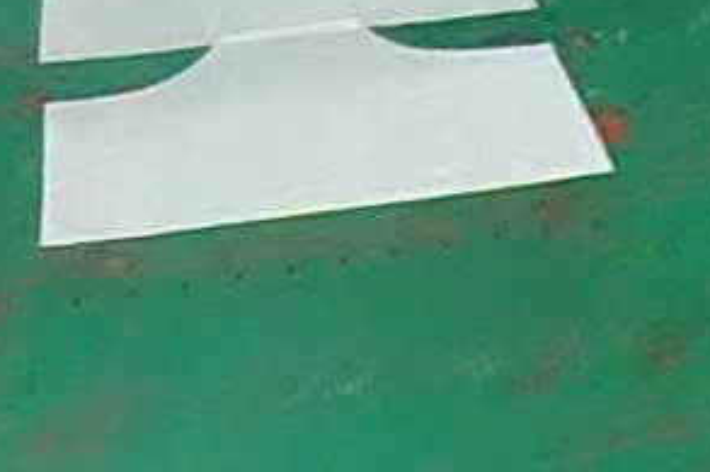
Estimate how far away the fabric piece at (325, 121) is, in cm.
84.2
